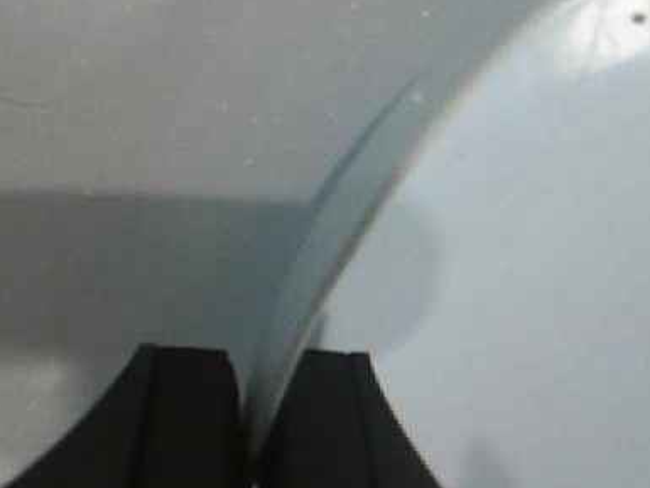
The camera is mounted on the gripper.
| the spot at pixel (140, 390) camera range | 0.100 m. |
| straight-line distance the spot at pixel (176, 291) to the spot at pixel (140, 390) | 0.035 m. |
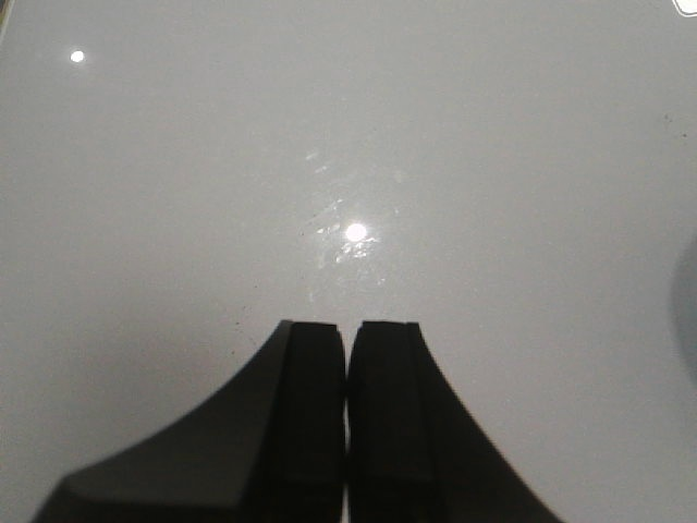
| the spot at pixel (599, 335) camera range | 0.339 m. |
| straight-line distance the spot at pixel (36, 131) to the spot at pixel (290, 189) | 0.260 m. |
